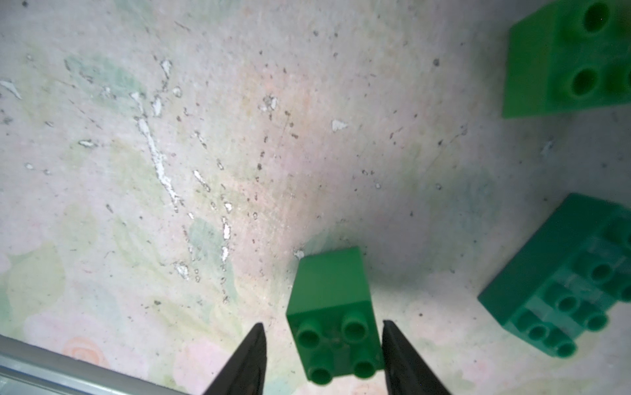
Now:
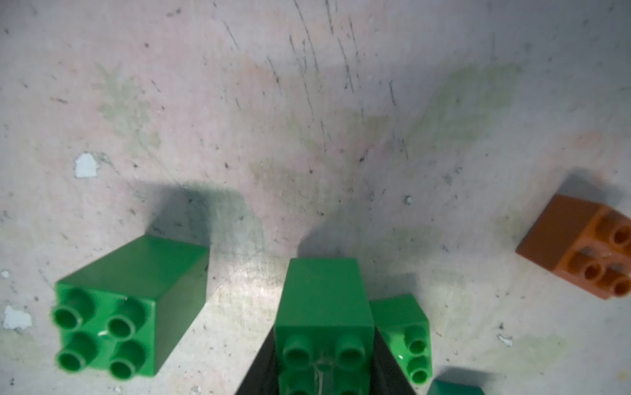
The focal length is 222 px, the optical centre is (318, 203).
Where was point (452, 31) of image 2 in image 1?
out of view
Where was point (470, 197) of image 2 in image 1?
out of view
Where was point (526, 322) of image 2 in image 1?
out of view
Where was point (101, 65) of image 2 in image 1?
out of view
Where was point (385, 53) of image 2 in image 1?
out of view
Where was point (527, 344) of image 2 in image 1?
out of view
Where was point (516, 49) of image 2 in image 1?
out of view
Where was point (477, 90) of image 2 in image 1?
out of view
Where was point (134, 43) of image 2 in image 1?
out of view
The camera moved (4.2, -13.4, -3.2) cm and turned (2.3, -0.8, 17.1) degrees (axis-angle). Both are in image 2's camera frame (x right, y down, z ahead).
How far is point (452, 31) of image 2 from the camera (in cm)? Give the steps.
In image 1: out of view, so can't triangulate
Estimated depth: about 8.8 cm
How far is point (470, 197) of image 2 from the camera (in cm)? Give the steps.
In image 1: out of view, so can't triangulate
Estimated depth: about 10.4 cm
